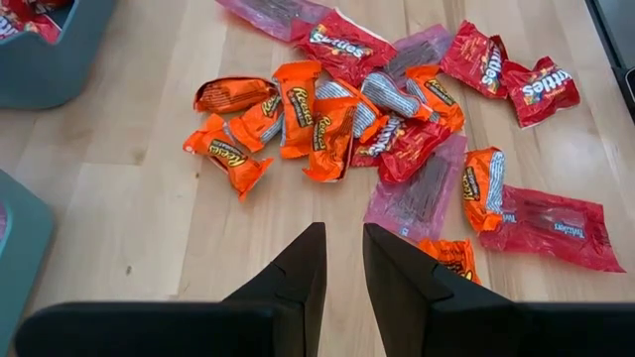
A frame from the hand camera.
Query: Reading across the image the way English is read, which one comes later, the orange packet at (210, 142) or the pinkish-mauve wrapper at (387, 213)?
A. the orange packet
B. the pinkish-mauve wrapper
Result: B.
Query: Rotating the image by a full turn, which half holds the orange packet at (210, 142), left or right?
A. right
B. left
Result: B.
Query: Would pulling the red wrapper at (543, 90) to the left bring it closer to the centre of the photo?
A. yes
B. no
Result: A.
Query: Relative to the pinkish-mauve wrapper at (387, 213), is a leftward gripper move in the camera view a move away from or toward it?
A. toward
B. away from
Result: B.
